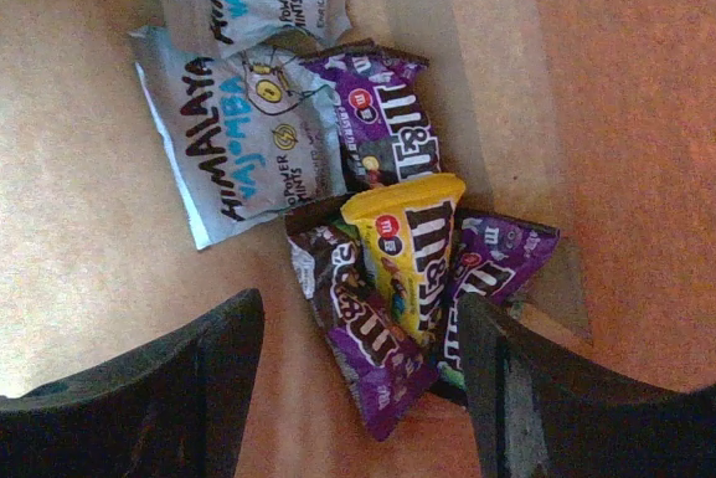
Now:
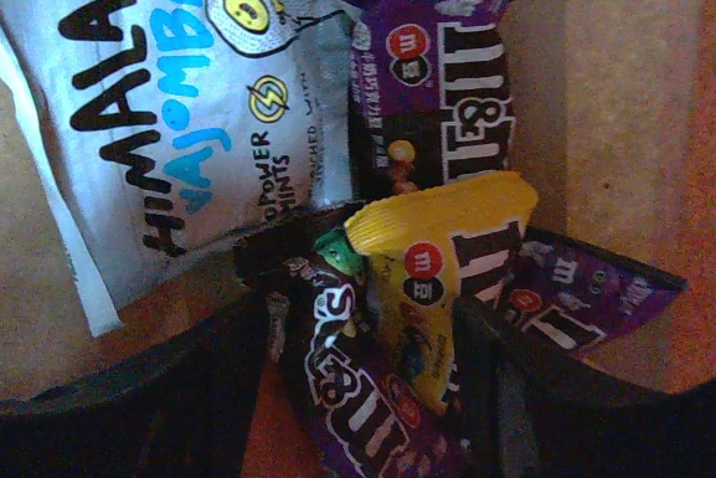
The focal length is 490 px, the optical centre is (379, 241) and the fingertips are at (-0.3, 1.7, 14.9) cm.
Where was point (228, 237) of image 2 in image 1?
[267, 213]
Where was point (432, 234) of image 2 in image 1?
[392, 209]
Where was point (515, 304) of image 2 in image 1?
[463, 263]
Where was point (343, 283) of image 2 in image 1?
[348, 241]
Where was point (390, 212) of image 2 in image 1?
[367, 199]
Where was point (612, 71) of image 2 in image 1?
[501, 103]
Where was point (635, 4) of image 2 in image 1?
[506, 60]
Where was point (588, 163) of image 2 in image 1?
[499, 163]
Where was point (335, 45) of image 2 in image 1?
[325, 104]
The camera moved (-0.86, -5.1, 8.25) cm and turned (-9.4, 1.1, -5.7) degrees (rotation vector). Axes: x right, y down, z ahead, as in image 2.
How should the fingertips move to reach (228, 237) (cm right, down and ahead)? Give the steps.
Match in image 1: (267, 213)
Lens distortion: small
Without the rotation = (267, 213) rotated by (9.4, -1.1, 5.7) degrees = (262, 119)
Disparity in y = 119 - 237 = -118 px
Pixels from centre = 119 - 241 = -122 px
Depth = (focal length * move down - pixels from centre * move ahead) / disparity = (490 * (-5.1) - (-122) * 8.25) / (-118) = (-2499 - (-1006.5)) / (-118) = -1492.5 / (-118) = 12.6 cm
Right of the camera = (x - centre x) * depth / focal length = (228 - 379) * 12.6 / 490 = -3.9 cm
Down from the camera = (y - centre y) * depth / focal length = (237 - 241) * 12.6 / 490 = -0.1 cm
From the fingertips = (right, down, depth) - fingertips = (-3.9, -0.1, 12.6) - (-0.3, 1.7, 14.9) = (-3.6, -1.8, -2.3) cm
Would closing now pinch that exact spot? no
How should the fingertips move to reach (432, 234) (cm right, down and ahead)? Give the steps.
Match in image 1: (392, 209)
Lens distortion: small
Without the rotation = (392, 209) rotated by (9.4, -1.1, 5.7) degrees = (390, 128)
Disparity in y = 128 - 234 = -106 px
Pixels from centre = 128 - 241 = -113 px
Depth = (focal length * move down - pixels from centre * move ahead) / disparity = (490 * (-5.1) - (-113) * 8.25) / (-106) = (-2499 - (-932.25)) / (-106) = -1566.75 / (-106) = 14.8 cm
Right of the camera = (x - centre x) * depth / focal length = (432 - 379) * 14.8 / 490 = 1.6 cm
Down from the camera = (y - centre y) * depth / focal length = (234 - 241) * 14.8 / 490 = -0.2 cm
From the fingertips = (right, down, depth) - fingertips = (1.6, -0.2, 14.8) - (-0.3, 1.7, 14.9) = (1.9, -1.9, -0.1) cm
Would closing now pinch that exact spot? maybe
